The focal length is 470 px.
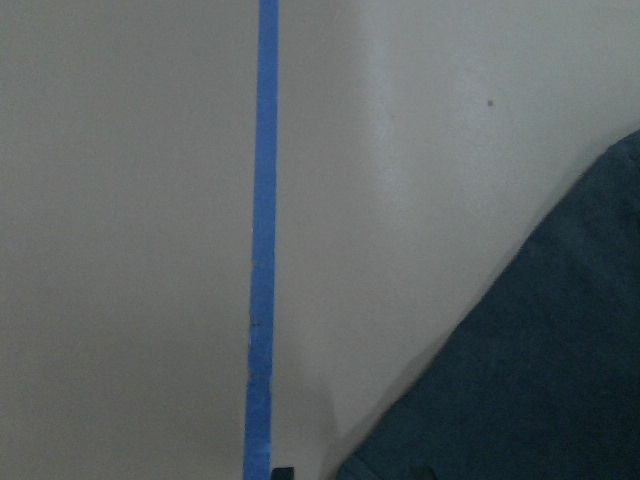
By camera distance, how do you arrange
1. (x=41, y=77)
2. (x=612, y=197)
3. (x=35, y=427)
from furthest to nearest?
1. (x=612, y=197)
2. (x=41, y=77)
3. (x=35, y=427)

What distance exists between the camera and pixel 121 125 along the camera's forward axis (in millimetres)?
205

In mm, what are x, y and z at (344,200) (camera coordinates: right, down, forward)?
(11, -20, 216)

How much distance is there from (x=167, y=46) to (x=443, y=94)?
141 mm

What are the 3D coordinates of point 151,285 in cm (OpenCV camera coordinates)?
(-6.8, 1.7, 18.7)

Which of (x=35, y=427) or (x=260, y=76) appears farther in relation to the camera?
(x=260, y=76)

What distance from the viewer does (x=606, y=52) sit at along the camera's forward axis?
28.0cm

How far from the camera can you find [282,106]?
0.734ft

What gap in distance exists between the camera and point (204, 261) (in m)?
0.195

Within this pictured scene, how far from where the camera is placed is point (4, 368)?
0.169 meters

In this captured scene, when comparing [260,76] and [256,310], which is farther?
[260,76]

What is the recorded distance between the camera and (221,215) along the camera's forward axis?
0.202 m

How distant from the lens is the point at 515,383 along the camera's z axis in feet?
0.672

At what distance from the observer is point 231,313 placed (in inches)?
7.50

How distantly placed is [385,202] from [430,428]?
0.101 meters

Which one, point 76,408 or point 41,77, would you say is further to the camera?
point 41,77

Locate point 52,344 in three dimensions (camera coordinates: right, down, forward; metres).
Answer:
(-0.101, 0.038, 0.174)

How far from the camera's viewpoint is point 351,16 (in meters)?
0.248

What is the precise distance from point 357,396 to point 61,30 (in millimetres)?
211

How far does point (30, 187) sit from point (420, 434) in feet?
0.619

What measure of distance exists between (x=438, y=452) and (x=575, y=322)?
9.2cm

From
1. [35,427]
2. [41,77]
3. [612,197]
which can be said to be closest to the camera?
[35,427]

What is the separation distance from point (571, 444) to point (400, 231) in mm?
119
